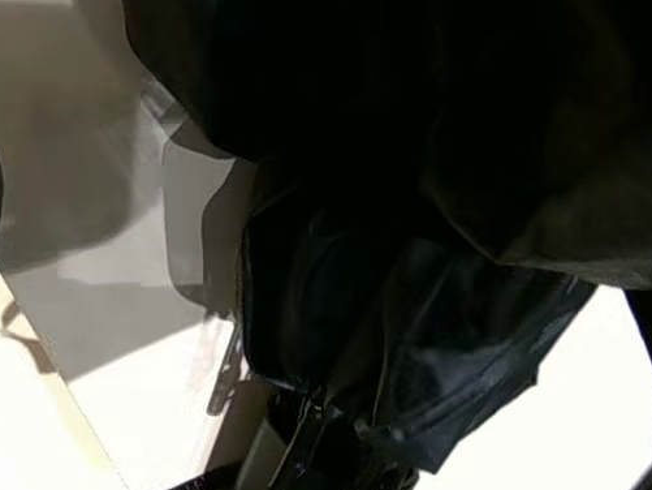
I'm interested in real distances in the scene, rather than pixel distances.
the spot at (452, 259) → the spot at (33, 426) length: 10.1 inches
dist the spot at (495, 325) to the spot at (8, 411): 9.9 inches
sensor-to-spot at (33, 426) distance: 13.5 inches
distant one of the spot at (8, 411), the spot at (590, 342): the spot at (8, 411)
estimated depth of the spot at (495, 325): 5.9 inches
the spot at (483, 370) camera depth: 6.1 inches
